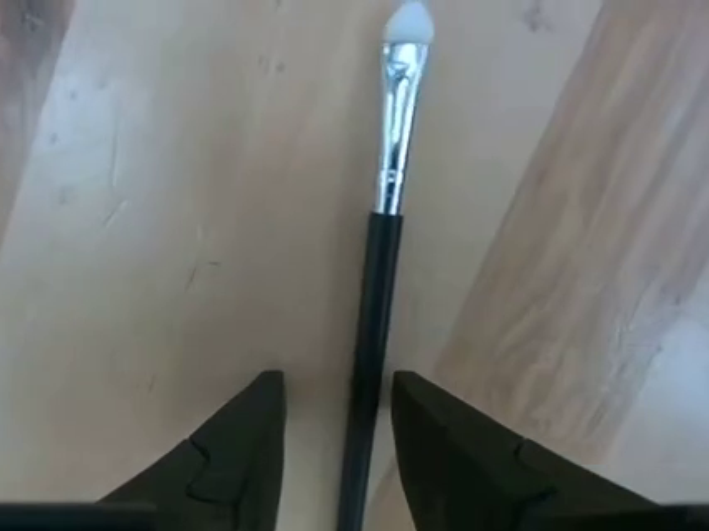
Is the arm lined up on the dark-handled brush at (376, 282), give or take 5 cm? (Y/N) Y
